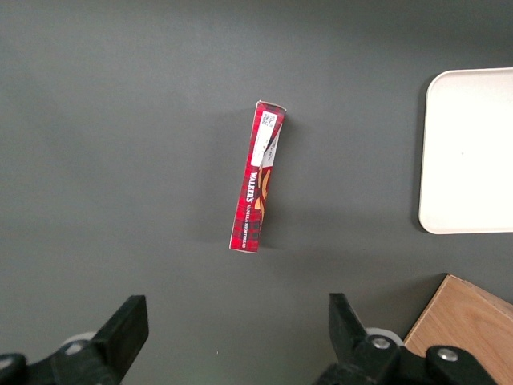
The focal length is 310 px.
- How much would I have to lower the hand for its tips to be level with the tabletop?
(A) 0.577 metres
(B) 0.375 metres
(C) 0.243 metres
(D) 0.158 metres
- B
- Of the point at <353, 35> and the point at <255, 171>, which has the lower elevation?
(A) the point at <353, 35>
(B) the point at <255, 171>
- A
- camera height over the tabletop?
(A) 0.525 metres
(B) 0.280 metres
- A
